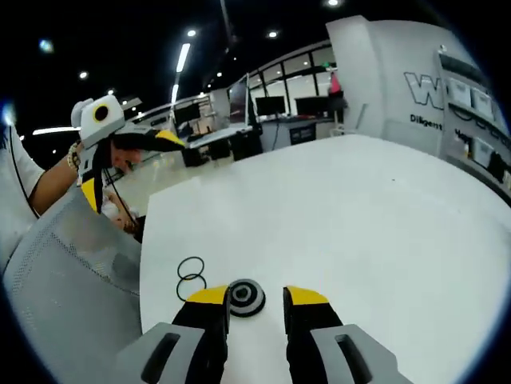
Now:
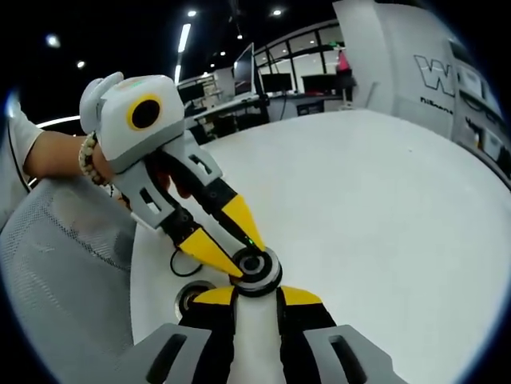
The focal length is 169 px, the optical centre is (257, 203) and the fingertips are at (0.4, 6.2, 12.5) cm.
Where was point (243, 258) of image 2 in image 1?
[235, 289]
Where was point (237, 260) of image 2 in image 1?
[231, 289]
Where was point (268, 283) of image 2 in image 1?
[254, 308]
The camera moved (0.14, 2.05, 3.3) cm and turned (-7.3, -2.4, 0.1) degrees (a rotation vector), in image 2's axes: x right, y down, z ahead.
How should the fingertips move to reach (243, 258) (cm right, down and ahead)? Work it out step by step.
Match in image 1: (235, 289)
Lens distortion: small
With the camera's turn undone = (235, 289) rotated by (7.3, 2.4, -0.1) degrees = (243, 263)
Parallax in y = 263 − 258 = 5 px, too small to triangulate
Depth by eye ≈ 13.1 cm
Right of the camera ≈ -1.2 cm
Down from the camera ≈ 4.5 cm
Offset = (right, down, depth) − fingertips = (-1.2, 4.5, 13.1) − (0.4, 6.2, 12.5) = (-1.6, -1.7, 0.6) cm
Between the fingers? maybe
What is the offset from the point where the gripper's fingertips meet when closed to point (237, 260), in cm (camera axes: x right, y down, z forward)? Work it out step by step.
Match in image 1: (231, 289)
Lens distortion: small
With the camera's turn undone = (231, 289) rotated by (7.3, 2.4, -0.1) degrees = (240, 263)
Parallax in x = 240 − 237 = 3 px, too small to triangulate
Depth by eye ≈ 13.1 cm
Right of the camera ≈ -1.6 cm
Down from the camera ≈ 4.6 cm
Offset = (right, down, depth) − fingertips = (-1.6, 4.6, 13.1) − (0.4, 6.2, 12.5) = (-2.0, -1.6, 0.6) cm
Between the fingers? maybe
